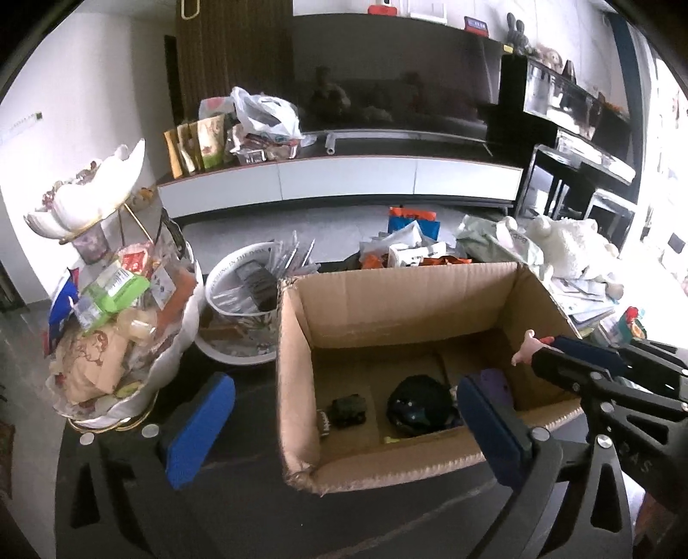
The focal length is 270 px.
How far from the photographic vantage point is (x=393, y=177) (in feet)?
3.79

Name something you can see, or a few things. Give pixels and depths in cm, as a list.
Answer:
- open cardboard box (387, 280): 20.8 cm
- white bowl (241, 301): 30.8 cm
- small dark toy car (346, 410): 24.5 cm

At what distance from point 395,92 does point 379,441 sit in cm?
150.8

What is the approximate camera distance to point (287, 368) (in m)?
0.16

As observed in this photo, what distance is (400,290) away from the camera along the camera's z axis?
21.2 cm

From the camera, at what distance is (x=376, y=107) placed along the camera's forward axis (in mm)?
1133

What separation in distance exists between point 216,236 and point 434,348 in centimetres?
139.2

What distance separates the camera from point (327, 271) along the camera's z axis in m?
0.39

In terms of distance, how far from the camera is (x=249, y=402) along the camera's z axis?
28.3cm

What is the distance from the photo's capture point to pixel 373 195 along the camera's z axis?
1.22 metres

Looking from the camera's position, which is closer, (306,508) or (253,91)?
(306,508)

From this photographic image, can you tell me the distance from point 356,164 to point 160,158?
2724 mm

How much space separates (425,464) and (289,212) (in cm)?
153.1

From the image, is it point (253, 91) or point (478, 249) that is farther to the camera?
point (253, 91)

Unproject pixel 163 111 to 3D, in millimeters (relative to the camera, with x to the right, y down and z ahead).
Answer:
(-2217, -2297, 2057)

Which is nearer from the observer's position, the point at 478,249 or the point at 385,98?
the point at 478,249

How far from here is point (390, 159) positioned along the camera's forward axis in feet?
3.56

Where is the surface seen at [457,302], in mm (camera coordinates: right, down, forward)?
(102, 3, 224)
